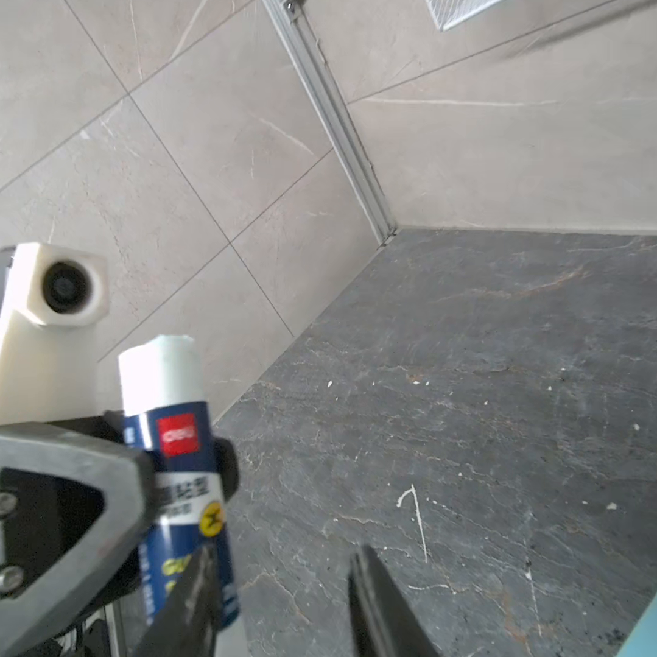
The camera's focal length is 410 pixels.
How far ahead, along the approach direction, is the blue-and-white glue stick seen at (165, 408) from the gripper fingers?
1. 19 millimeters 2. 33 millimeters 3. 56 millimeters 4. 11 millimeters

2

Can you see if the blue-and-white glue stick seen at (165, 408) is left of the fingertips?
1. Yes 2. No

1

